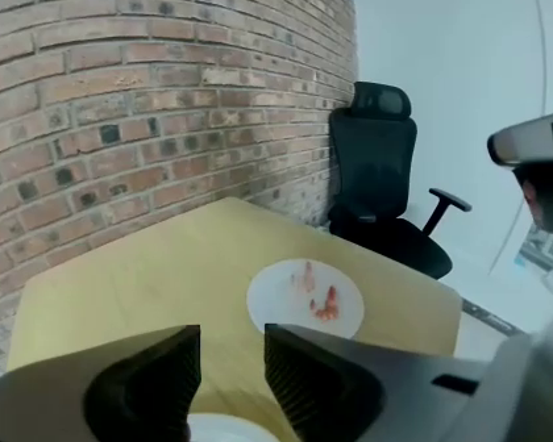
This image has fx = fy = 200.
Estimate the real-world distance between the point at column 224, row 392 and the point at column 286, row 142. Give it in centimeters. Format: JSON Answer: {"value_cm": 77.3}
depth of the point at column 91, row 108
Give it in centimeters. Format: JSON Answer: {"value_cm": 25.9}
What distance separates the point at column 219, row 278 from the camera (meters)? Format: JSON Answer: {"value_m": 0.300}
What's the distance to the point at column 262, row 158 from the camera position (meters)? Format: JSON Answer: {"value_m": 0.687}
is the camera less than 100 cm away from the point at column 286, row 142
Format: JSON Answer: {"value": true}
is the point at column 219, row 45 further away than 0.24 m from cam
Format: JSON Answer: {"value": true}
